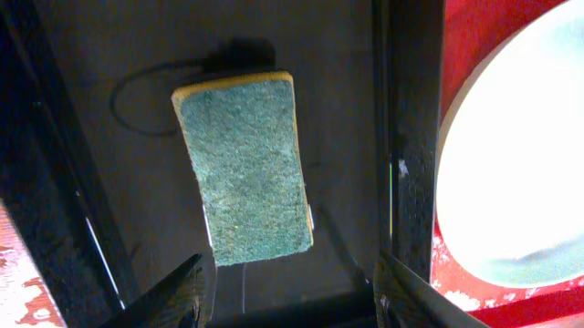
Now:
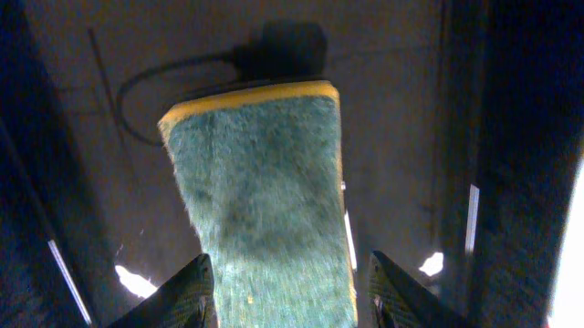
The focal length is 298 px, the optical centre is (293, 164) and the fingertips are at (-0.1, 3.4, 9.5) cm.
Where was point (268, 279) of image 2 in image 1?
[249, 210]
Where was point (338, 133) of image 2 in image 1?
[293, 103]
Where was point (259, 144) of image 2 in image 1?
[242, 111]
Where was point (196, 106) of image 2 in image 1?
[197, 86]
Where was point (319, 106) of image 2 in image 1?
[280, 85]
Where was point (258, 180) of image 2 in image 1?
[241, 137]
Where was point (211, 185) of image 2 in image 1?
[208, 141]
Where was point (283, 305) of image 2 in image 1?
[259, 227]
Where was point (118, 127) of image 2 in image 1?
[114, 115]
